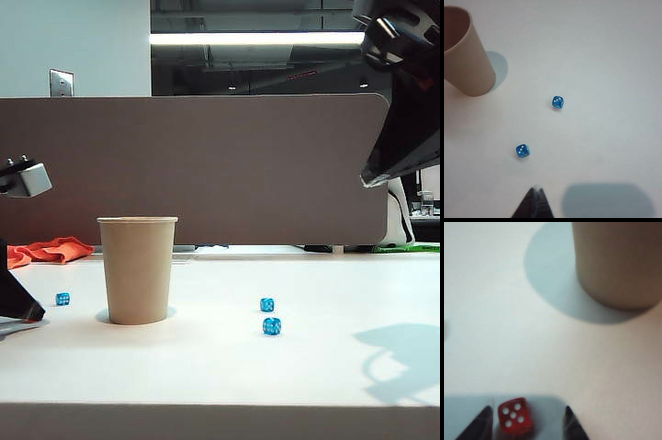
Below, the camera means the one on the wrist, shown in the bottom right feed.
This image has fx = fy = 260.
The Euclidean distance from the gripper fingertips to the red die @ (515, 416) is 9 millimeters.
